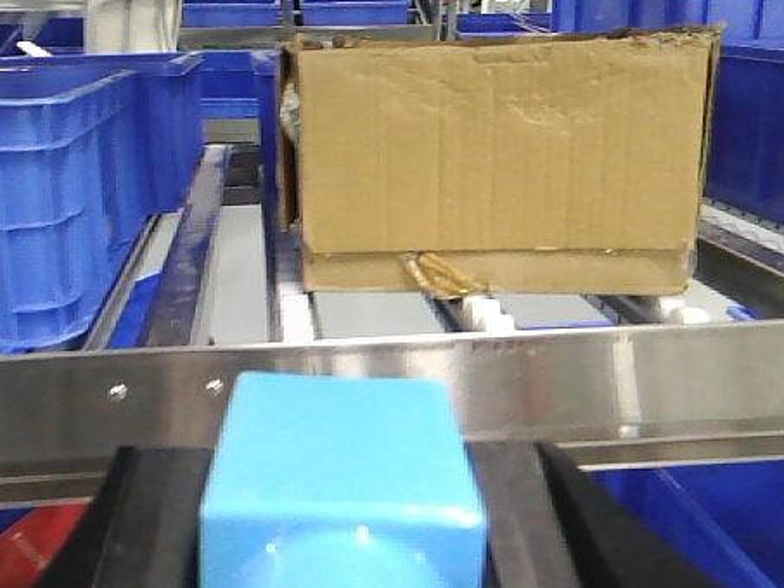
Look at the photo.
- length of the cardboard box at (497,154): 32.4cm
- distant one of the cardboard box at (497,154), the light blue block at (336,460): the cardboard box
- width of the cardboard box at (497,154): 19.3cm
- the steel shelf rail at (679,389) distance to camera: 56.2cm
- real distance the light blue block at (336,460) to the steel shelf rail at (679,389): 52.1cm
